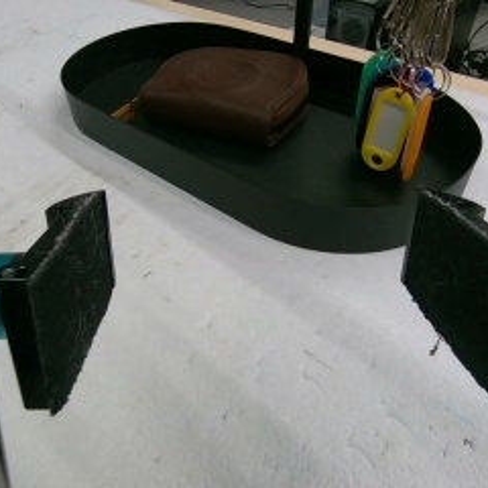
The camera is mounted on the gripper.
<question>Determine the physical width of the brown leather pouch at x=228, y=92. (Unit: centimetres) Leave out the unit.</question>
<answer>10.8</answer>
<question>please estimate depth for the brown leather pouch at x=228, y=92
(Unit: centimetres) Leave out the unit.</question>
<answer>28.7</answer>
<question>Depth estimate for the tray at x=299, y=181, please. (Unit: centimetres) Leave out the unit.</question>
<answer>26.3</answer>
